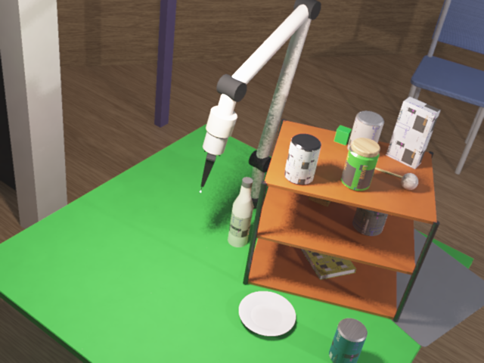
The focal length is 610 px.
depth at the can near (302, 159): 1.47 m.
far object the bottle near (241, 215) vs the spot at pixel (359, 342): The bottle near (241, 215).
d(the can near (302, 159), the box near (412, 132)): 0.34 m.
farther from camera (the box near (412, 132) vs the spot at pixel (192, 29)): The spot at pixel (192, 29).
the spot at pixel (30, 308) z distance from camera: 1.55 m.
